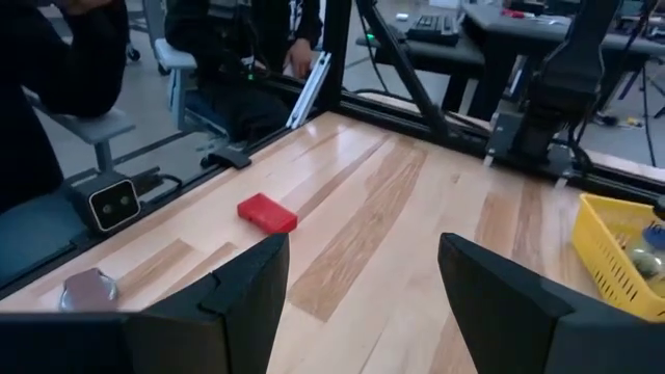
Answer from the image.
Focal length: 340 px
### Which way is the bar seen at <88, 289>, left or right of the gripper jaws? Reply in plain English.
The lateral correction needed for the bar seen at <88, 289> is to the left.

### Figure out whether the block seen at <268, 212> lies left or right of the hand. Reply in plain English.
To line up with the block seen at <268, 212>, the gripper must shift left.

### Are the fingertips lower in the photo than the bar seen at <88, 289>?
No.

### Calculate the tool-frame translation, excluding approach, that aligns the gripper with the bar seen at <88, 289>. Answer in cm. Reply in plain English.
The sideways and vertical offset from the gripper's axis to the bar seen at <88, 289> is 20.5 cm to the left and 11.3 cm down.

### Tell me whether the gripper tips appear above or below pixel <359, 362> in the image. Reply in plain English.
The gripper tips appear above pixel <359, 362> in the image.

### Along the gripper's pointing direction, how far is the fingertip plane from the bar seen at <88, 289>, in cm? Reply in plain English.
Counting only the direction the gripper points, the bar seen at <88, 289> is ahead of the jaw tips by 12.6 cm.

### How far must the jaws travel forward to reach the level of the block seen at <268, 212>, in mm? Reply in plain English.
Looking down the gripper's axis, the fingertips are behind the block seen at <268, 212> by 242 mm.

